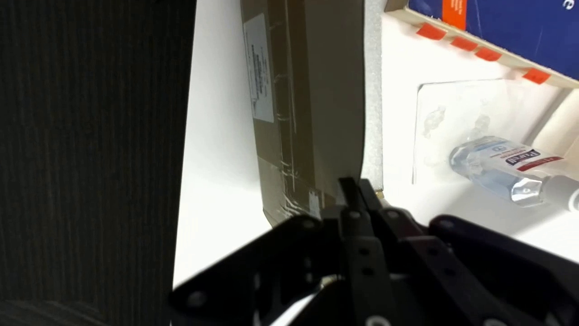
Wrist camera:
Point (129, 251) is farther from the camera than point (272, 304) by 113.5 cm.
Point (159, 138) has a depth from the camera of 112.8 cm.
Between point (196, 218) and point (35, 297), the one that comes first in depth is point (196, 218).
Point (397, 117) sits 39.5 cm from the camera.
